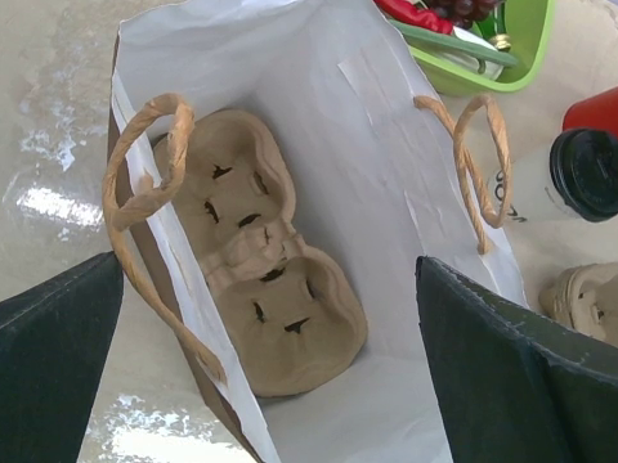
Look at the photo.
I need to know whether the black lid located at (594, 189) is less than 20 centimeters from the hand's fingertips. True or false?

False

